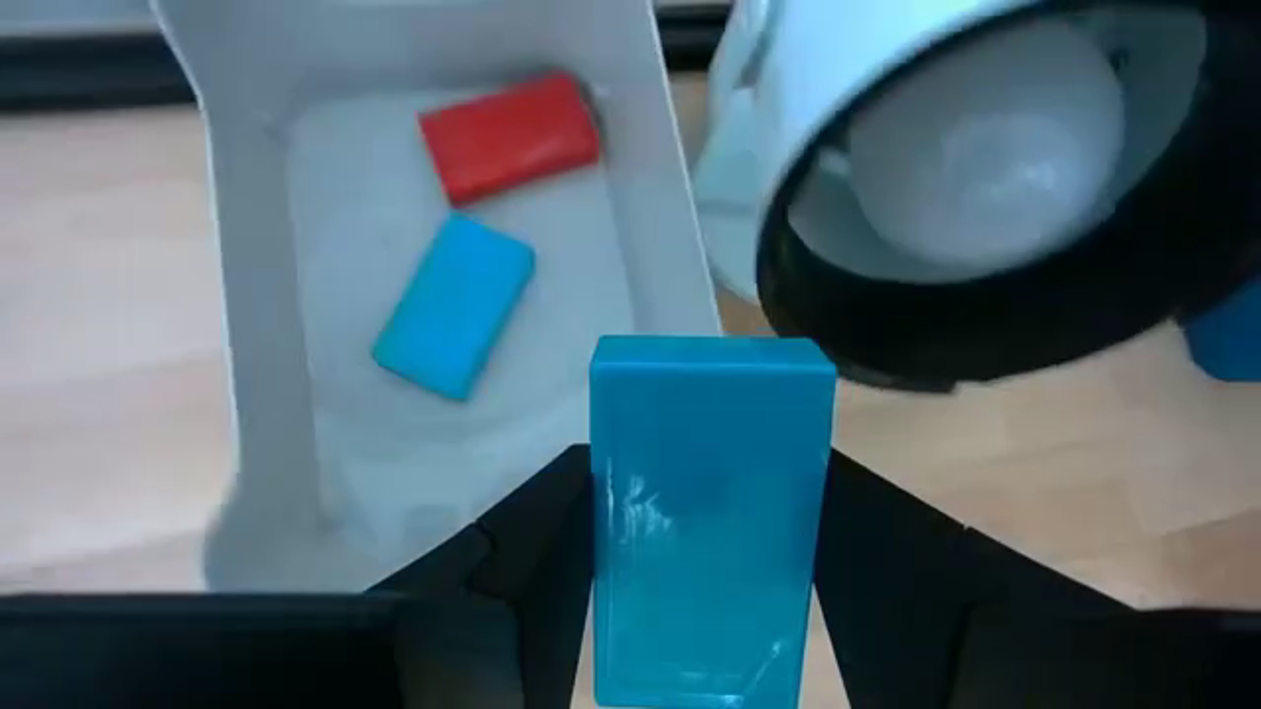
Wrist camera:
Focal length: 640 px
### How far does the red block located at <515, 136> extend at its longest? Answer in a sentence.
It's about 6.1 cm long.

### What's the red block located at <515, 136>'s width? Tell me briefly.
Just about 3.6 cm.

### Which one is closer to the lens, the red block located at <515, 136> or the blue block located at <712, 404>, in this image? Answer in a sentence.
It's the blue block.

